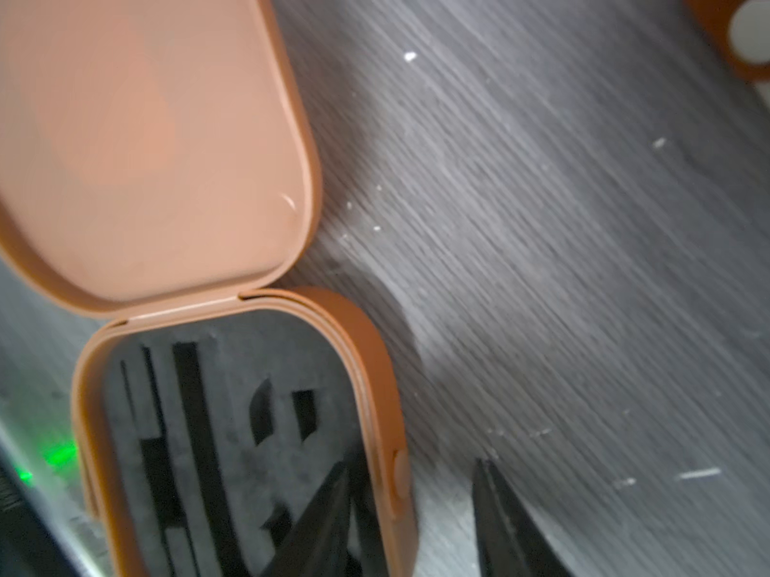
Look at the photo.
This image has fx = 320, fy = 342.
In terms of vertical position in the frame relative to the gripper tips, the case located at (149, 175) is further up.
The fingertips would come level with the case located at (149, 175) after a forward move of 0.029 m.
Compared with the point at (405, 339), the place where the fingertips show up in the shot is lower.
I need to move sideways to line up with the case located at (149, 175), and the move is 0.076 m to the left.
